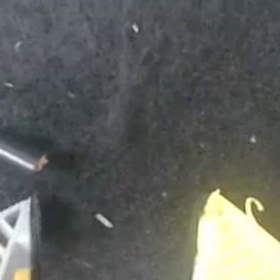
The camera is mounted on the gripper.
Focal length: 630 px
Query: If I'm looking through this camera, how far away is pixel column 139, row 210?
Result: It's 5 inches away.
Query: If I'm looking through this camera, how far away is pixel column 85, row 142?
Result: It's 5 inches away.
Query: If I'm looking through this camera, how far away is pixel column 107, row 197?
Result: It's 5 inches away.
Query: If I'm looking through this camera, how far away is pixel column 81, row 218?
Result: It's 5 inches away.
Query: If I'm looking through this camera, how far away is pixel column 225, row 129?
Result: It's 5 inches away.
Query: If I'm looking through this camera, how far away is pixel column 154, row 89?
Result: It's 5 inches away.
